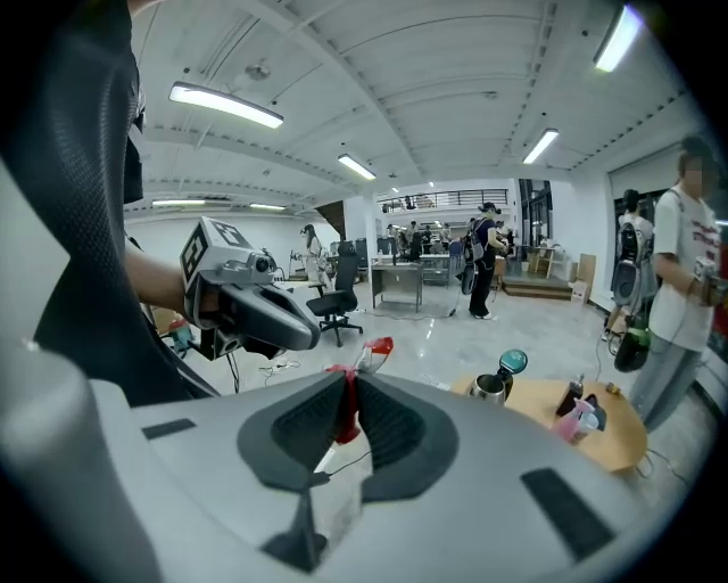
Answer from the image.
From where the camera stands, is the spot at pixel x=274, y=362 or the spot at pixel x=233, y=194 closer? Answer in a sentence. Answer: Of the two, the spot at pixel x=274, y=362 and the spot at pixel x=233, y=194, the one nearest the camera is the spot at pixel x=274, y=362.
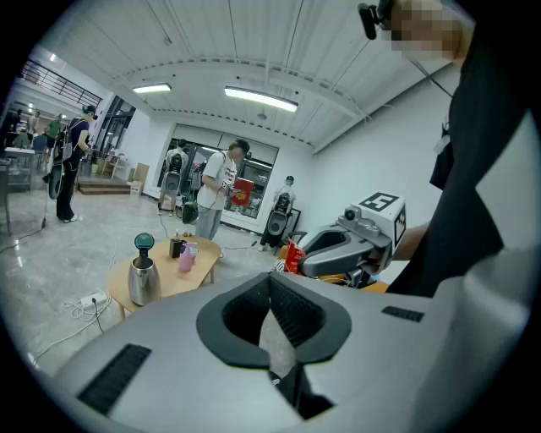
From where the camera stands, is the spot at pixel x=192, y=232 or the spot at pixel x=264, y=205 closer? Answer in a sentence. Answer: Of the two, the spot at pixel x=192, y=232 and the spot at pixel x=264, y=205, the one nearest the camera is the spot at pixel x=192, y=232.
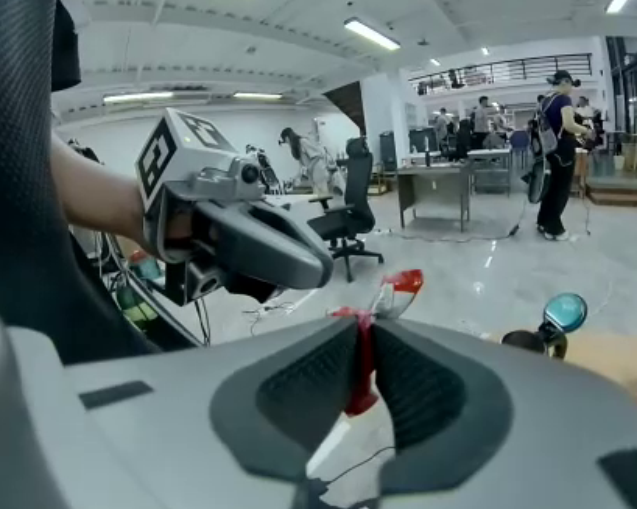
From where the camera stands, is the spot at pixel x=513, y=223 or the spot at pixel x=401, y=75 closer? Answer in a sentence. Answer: Of the two, the spot at pixel x=513, y=223 and the spot at pixel x=401, y=75, the one nearest the camera is the spot at pixel x=513, y=223.
